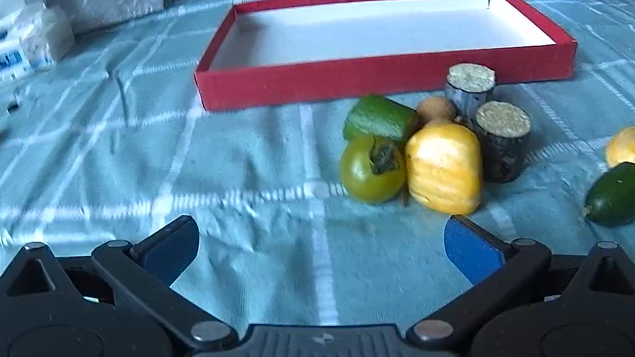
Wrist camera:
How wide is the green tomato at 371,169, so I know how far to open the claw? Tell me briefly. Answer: The breadth of the green tomato at 371,169 is about 3 cm.
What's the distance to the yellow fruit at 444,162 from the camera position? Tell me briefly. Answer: In this image, the depth of the yellow fruit at 444,162 is roughly 17 cm.
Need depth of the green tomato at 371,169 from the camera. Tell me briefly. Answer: In this image, the depth of the green tomato at 371,169 is roughly 18 cm.
